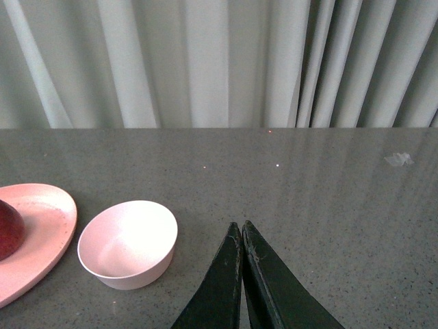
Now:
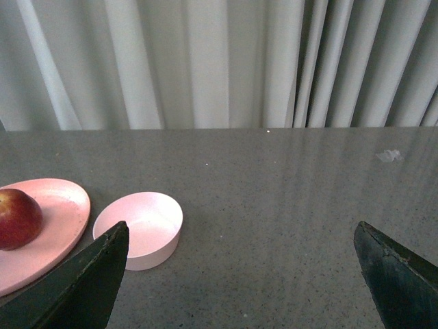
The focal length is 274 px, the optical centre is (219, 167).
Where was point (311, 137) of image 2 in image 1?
[315, 138]
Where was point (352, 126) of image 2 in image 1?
[359, 126]
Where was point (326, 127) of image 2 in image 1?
[331, 127]
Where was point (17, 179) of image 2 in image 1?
[1, 182]
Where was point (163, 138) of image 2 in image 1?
[159, 138]
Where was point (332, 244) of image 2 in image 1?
[341, 259]
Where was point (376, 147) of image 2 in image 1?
[384, 150]
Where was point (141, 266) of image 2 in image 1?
[131, 286]
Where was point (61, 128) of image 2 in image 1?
[51, 126]
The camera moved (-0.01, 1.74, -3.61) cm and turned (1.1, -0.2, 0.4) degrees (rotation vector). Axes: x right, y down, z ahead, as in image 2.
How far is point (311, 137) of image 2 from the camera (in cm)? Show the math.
Same point in image 1: (315, 138)
Lens distortion: small
With the camera's turn undone = (315, 138) rotated by (-1.1, 0.2, -0.4) degrees = (316, 143)
Disparity in y = 143 − 137 = 6 px, too small to triangulate
Depth ≈ 68.1 cm
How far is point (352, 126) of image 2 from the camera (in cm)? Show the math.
Same point in image 1: (359, 126)
Lens distortion: small
With the camera's turn undone = (359, 126) rotated by (-1.1, 0.2, -0.4) degrees = (360, 130)
Disparity in x = 360 − 352 = 8 px, too small to triangulate
Depth ≈ 73.5 cm
